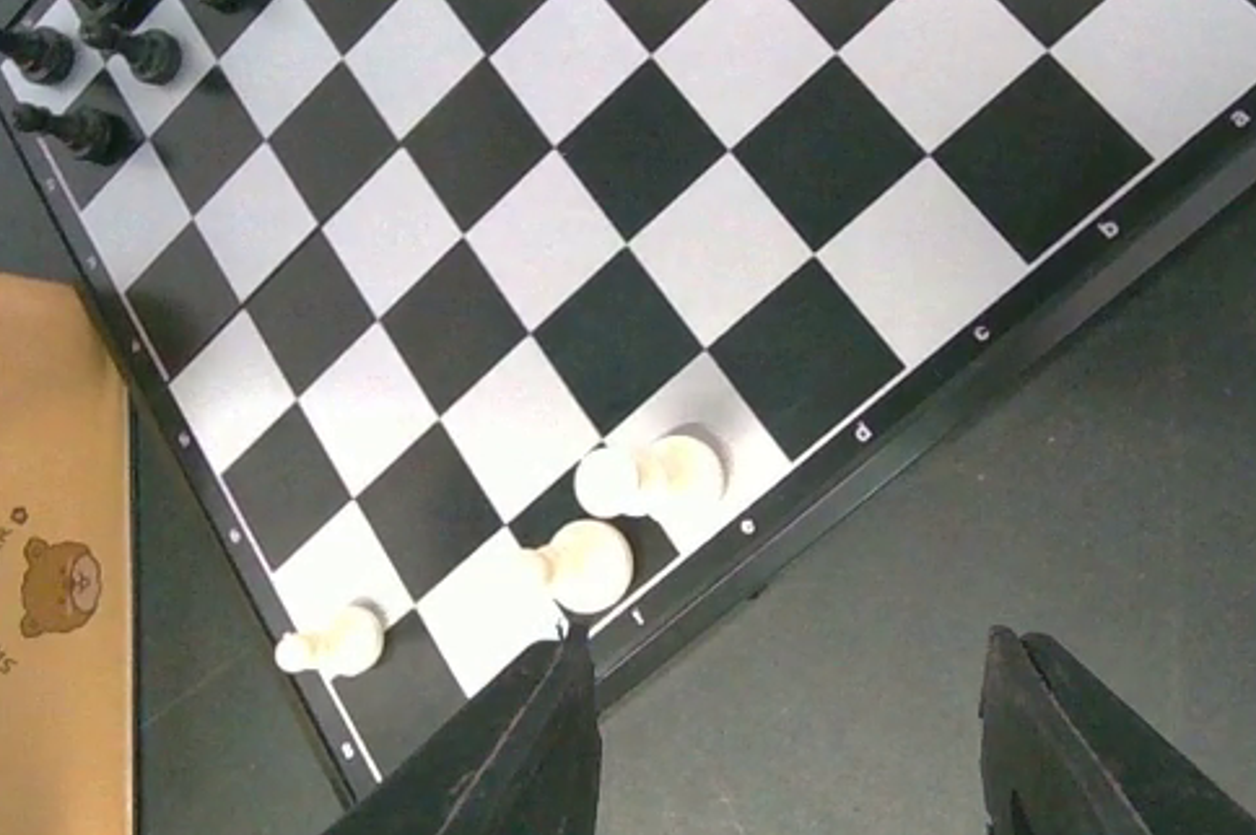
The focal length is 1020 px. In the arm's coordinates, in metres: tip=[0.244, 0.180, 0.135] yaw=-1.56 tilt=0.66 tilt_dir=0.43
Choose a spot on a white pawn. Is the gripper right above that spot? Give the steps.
White pawn: at (346, 646)
Going straight down, the gripper lands at: (968, 577)
Error right in the image: about -0.146 m
Error up in the image: about -0.018 m
Image right, in the arm's axes = (cos(yaw), sin(yaw)) = (cos(-1.56), sin(-1.56)) = (0.011, -1.000)
Image up, in the arm's axes = (-sin(yaw), cos(yaw)) = (1.000, 0.011)
Move = error right * image right + error up * image up = -0.146 * (0.011, -1.000) + (-0.018) * (1.000, 0.011) = (-0.020, 0.146) m
Goal = tip + move = (0.244, 0.180) + (-0.020, 0.146) = (0.224, 0.326) m
Distance to move = sqrt((-0.020)^2 + 0.146^2) = 0.147 m
Lined up (within 0.02 m)? 0.147 >= 0.02, so no
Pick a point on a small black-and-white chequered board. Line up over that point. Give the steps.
Small black-and-white chequered board: at (733, 76)
Going straight down, the gripper lands at: (968, 577)
Error right in the image: about -0.047 m
Error up in the image: about 0.111 m
Image right, in the arm's axes = (cos(yaw), sin(yaw)) = (cos(-1.56), sin(-1.56)) = (0.011, -1.000)
Image up, in the arm's axes = (-sin(yaw), cos(yaw)) = (1.000, 0.011)
Move = error right * image right + error up * image up = -0.047 * (0.011, -1.000) + 0.111 * (1.000, 0.011) = (0.110, 0.048) m
Goal = tip + move = (0.244, 0.180) + (0.110, 0.048) = (0.354, 0.228) m
Distance to move = sqrt(0.110^2 + 0.048^2) = 0.120 m
Lined up before the move (within 0.02 m)? 0.120 >= 0.02, so no
